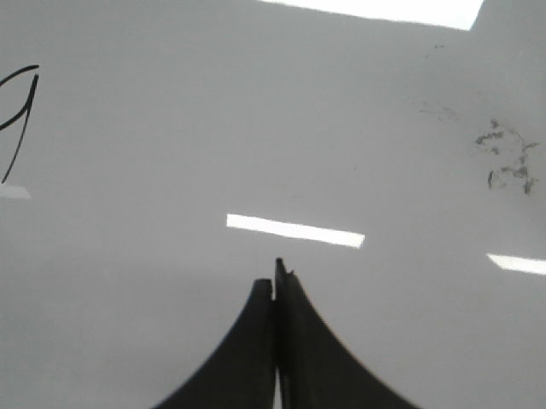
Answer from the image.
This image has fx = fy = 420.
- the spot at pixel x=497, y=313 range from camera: 33.1 centimetres
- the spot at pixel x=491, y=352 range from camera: 32.7 centimetres
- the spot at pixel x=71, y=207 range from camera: 33.0 centimetres
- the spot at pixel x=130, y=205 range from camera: 33.0 centimetres
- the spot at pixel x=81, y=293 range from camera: 32.3 centimetres
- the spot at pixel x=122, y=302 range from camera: 32.2 centimetres
